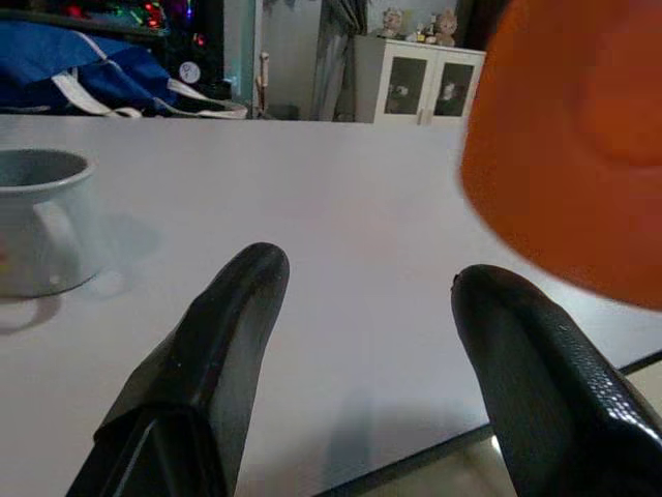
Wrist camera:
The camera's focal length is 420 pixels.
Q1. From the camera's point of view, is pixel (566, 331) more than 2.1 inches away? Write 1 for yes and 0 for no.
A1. 1

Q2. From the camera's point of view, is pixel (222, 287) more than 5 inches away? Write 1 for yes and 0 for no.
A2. 0

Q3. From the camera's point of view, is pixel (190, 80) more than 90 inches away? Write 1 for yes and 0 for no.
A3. 0

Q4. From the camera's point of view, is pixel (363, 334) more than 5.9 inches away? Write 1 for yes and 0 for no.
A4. 1

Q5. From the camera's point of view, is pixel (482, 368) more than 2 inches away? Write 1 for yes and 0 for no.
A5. 1

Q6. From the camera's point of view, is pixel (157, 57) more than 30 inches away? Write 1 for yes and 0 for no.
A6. 1

